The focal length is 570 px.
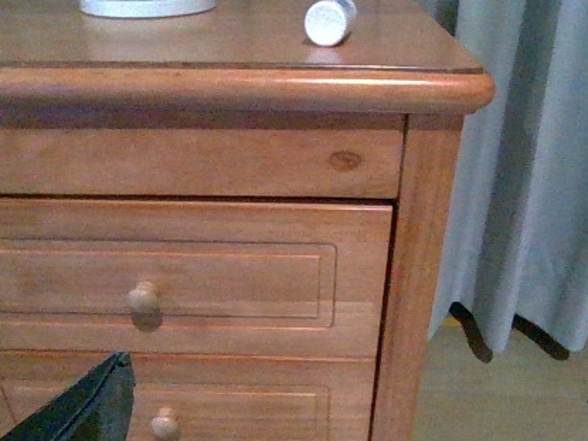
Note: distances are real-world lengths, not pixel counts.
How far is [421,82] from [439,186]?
81 millimetres

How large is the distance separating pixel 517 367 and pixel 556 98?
41.5 centimetres

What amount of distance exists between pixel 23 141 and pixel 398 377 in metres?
0.352

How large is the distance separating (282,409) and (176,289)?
162 millimetres

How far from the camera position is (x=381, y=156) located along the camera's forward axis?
39.1 cm

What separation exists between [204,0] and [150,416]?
0.401 meters

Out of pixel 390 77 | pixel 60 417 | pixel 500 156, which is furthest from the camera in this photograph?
pixel 500 156

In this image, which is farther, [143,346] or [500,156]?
[500,156]

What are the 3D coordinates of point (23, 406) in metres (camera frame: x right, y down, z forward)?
(-0.253, 0.174, 0.526)

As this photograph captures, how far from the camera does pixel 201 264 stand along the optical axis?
1.437ft

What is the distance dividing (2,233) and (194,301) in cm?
15.3

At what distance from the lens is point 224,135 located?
0.385 meters

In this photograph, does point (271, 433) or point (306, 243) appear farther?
point (271, 433)

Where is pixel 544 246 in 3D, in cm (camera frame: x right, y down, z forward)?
(36.7, 3.7, 80.9)

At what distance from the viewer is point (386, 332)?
46.8 centimetres

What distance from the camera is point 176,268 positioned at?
440 mm

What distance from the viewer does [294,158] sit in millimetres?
392

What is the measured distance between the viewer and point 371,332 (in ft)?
1.540

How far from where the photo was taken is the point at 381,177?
1.310 feet

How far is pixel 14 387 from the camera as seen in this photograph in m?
0.514

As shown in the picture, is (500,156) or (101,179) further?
(500,156)

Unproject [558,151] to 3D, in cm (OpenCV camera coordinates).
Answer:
(35.2, -9.2, 73.9)

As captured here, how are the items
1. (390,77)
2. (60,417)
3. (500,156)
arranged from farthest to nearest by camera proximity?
(500,156)
(390,77)
(60,417)
